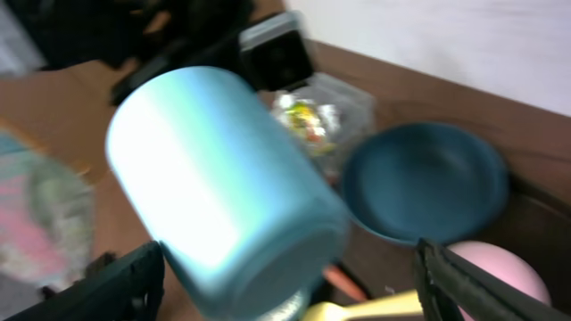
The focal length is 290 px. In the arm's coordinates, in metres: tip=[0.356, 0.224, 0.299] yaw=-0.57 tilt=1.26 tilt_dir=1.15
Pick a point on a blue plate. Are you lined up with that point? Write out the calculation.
Blue plate: pixel (425, 177)
Spot straight below the gripper: (282, 265)
Gap right in the picture ≈ 0.099 m
Gap up in the picture ≈ 0.252 m
Picture right, in the arm's axes = (cos(yaw), sin(yaw)) = (cos(-0.57), sin(-0.57)) = (0.842, -0.540)
Picture up, in the arm's axes = (-sin(yaw), cos(yaw)) = (0.540, 0.842)
Move = gap right * picture right + gap up * picture up = 0.099 * (0.842, -0.540) + 0.252 * (0.540, 0.842) = (0.219, 0.159) m
New position = tip + move = (0.356, 0.224) + (0.219, 0.159) = (0.575, 0.383) m
Length of the move = sqrt(0.219^2 + 0.159^2) = 0.271 m
Lined up (within 0.02 m)? 0.271 >= 0.02, so no
